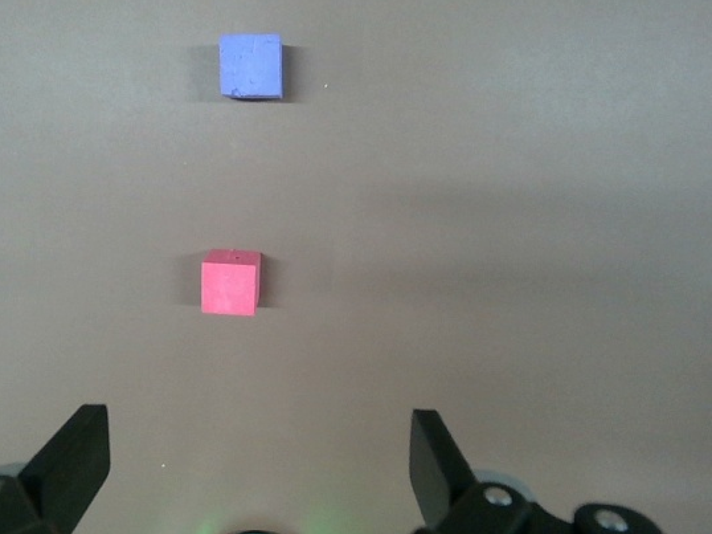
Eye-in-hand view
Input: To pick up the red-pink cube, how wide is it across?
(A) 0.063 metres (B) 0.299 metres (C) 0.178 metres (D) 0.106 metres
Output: (A)
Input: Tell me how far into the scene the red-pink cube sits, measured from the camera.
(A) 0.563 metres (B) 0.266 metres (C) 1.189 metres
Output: (A)
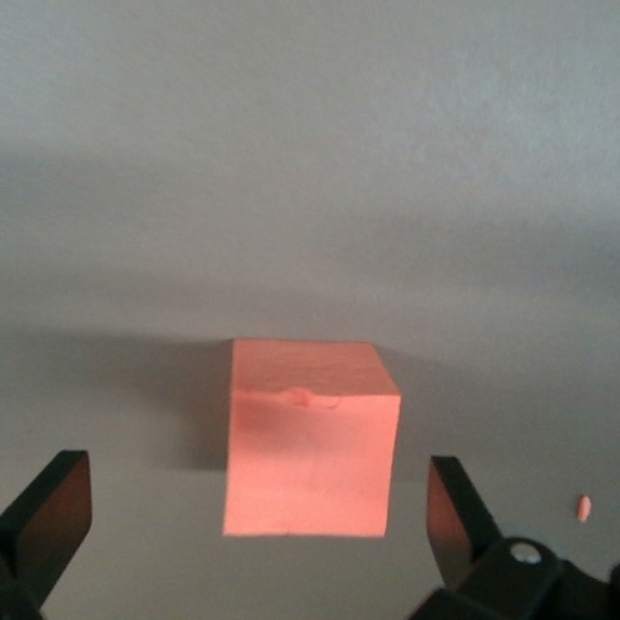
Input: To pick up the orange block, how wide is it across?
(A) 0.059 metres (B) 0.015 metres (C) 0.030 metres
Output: (A)
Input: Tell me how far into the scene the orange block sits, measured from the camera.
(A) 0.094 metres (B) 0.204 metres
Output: (B)
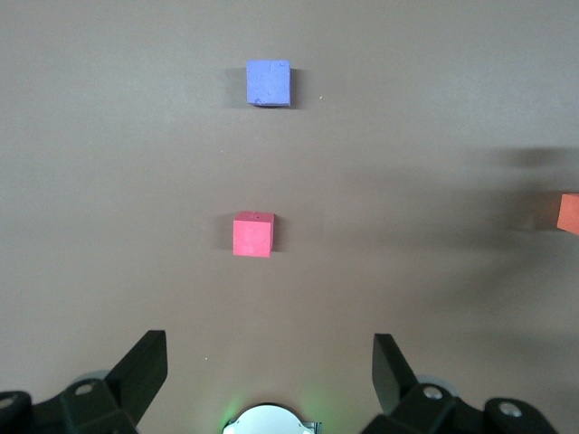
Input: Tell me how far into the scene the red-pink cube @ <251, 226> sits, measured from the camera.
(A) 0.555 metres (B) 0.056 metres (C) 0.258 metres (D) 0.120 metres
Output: (A)
